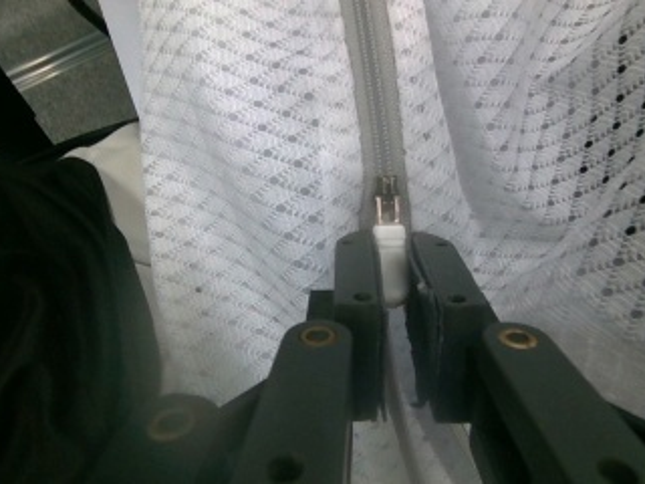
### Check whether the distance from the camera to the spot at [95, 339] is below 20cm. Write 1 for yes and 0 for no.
0

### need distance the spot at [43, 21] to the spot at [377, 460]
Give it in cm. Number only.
162.4

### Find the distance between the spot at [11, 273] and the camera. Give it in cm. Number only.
23.4

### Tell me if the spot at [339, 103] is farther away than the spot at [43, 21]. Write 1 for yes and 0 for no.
0

